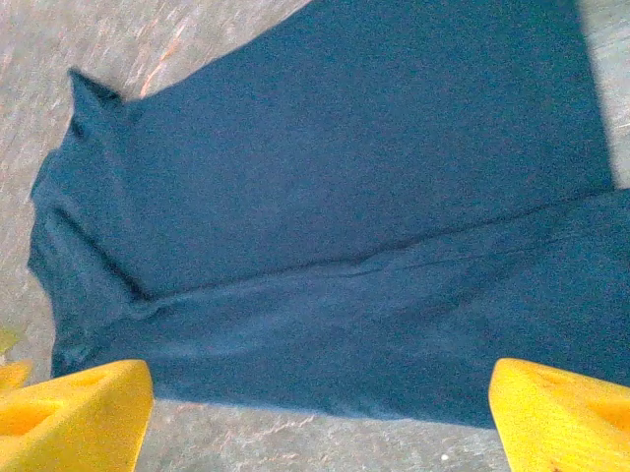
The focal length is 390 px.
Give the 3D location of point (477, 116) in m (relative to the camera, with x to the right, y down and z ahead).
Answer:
(0.095, -0.070, 0.230)

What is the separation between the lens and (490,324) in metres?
0.23

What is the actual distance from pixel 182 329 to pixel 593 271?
33.4 cm

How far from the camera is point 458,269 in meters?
0.24

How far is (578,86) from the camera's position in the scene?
0.669 ft

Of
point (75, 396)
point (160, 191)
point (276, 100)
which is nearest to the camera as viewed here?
point (75, 396)

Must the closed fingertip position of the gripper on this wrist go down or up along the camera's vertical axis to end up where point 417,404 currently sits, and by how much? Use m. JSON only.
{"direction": "down", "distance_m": 0.081}

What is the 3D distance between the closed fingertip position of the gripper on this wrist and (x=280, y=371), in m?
0.24

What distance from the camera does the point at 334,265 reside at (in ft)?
0.94

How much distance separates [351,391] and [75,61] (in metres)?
0.47

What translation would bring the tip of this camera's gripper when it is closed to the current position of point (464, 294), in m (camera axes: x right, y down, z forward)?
(0.090, 0.004, 0.147)

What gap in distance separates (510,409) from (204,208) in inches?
12.19

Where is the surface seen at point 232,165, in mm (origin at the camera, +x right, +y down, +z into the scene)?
(-74, -58, 330)

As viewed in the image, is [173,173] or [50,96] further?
[50,96]

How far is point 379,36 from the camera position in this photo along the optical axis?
0.26 m

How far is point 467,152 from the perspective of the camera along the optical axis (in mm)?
235

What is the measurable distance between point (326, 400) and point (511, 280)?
0.541 feet

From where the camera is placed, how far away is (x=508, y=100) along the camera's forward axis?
220 millimetres

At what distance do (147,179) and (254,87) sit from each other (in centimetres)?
15.7

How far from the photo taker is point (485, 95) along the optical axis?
0.742 feet

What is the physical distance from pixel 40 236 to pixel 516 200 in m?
0.57

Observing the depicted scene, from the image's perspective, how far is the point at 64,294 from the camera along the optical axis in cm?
49.0

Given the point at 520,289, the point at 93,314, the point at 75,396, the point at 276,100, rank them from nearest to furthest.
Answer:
the point at 75,396
the point at 520,289
the point at 276,100
the point at 93,314

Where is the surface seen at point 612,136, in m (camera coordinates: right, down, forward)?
(0.153, -0.050, 0.199)

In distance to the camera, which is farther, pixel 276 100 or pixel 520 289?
pixel 276 100

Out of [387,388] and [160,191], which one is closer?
[387,388]

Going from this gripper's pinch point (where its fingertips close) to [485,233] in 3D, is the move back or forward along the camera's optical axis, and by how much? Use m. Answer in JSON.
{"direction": "forward", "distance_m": 0.138}
